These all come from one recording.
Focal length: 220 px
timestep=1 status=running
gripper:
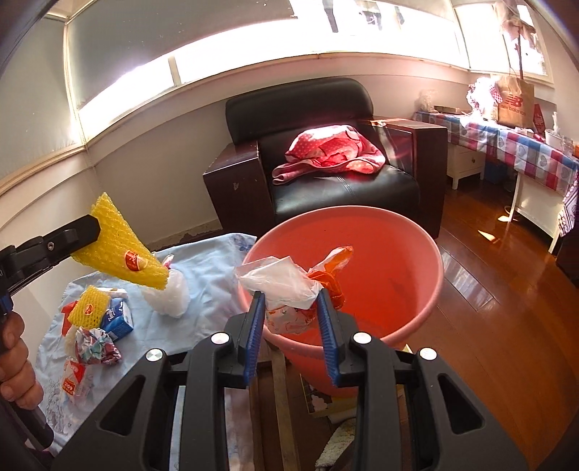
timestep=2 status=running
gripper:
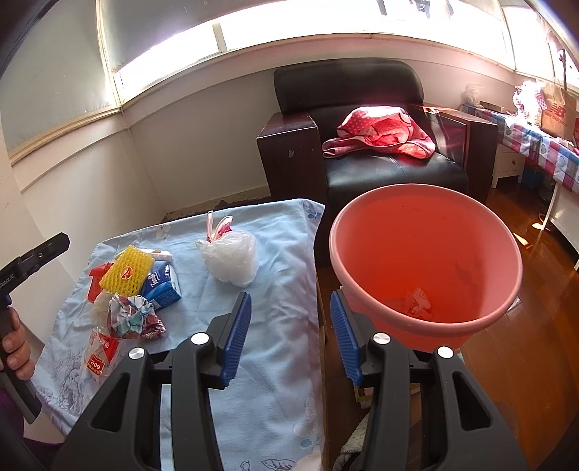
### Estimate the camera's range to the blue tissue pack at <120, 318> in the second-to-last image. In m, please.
0.24 meters

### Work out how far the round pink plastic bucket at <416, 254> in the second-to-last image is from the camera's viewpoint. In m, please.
0.25 meters

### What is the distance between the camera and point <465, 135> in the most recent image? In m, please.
0.55 meters

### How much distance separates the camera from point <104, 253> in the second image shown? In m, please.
0.39 meters

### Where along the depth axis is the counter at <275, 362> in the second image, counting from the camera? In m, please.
0.17 meters

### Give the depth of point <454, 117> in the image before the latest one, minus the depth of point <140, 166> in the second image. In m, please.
-0.24 meters

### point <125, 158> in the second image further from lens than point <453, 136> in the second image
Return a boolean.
true

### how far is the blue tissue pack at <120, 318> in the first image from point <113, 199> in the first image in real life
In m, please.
1.44 meters

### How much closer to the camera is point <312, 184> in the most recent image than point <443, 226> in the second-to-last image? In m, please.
0.31 meters

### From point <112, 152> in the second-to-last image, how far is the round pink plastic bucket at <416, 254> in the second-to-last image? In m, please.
1.64 meters

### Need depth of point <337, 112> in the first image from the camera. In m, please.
1.05 meters

